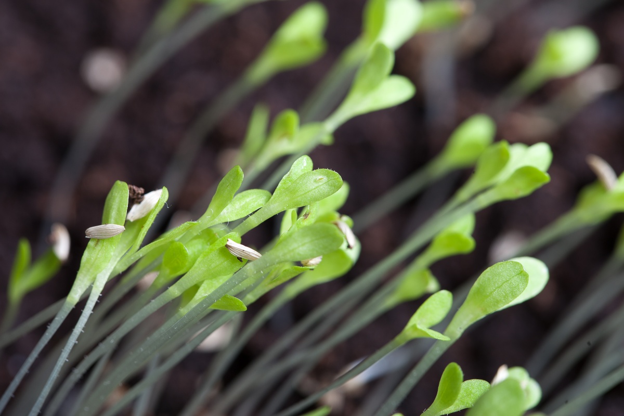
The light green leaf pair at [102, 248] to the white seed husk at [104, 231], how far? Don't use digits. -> Two millimetres
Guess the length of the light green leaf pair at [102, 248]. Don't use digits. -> Thirteen millimetres
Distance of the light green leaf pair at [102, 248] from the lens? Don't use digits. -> Seventy-nine millimetres
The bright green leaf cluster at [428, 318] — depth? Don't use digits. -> Eighty-four millimetres
